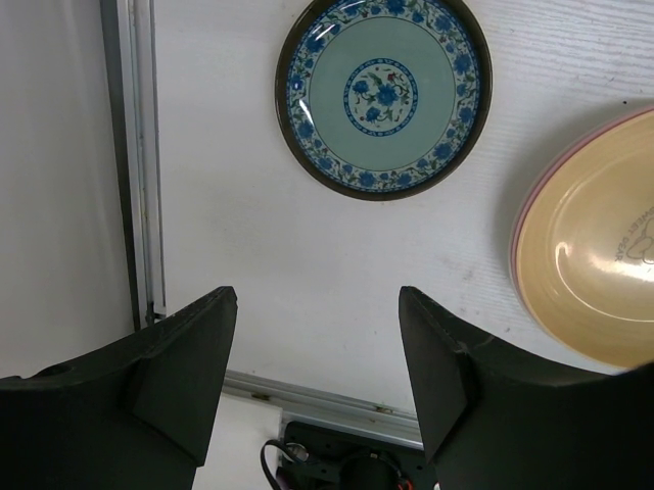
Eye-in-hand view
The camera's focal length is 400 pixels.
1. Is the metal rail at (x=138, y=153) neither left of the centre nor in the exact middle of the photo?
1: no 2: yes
1: no
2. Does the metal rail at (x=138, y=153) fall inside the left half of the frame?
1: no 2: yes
2: yes
